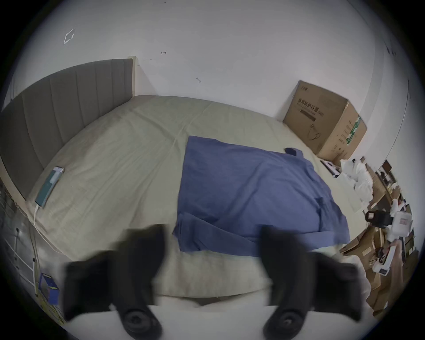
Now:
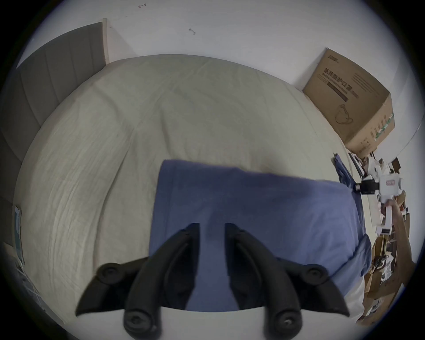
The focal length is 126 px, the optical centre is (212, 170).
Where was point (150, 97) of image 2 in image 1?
[179, 125]
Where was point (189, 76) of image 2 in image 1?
[198, 115]
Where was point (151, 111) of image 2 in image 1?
[182, 132]
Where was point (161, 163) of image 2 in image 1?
[190, 151]
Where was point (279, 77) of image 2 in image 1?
[262, 113]
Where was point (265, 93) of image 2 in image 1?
[245, 126]
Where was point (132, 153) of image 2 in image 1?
[176, 147]
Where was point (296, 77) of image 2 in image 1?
[277, 111]
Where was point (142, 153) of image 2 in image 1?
[181, 147]
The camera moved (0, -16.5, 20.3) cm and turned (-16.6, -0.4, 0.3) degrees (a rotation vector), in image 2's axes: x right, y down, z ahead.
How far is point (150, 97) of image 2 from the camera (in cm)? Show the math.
Same point in image 1: (179, 125)
Lens distortion: too large to triangulate
Depth ~ 24.2 cm
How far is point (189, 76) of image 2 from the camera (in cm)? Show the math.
Same point in image 1: (198, 115)
Lens distortion: too large to triangulate
Depth ~ 33.7 cm
